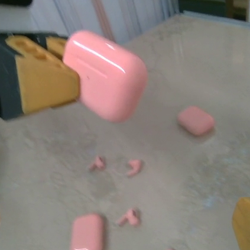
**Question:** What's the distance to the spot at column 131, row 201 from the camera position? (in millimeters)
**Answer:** Estimated at 347 mm.

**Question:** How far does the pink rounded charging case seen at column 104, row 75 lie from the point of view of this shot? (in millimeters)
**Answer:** The pink rounded charging case seen at column 104, row 75 sits about 131 mm away.

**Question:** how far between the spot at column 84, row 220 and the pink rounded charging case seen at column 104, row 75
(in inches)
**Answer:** The distance is about 10.1 in.

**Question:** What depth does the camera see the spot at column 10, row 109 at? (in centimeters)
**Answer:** It's roughly 16.5 cm from the lens.

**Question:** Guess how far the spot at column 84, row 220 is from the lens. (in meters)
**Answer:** The spot at column 84, row 220 sits about 0.324 m away.

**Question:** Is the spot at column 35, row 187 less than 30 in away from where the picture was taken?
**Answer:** yes

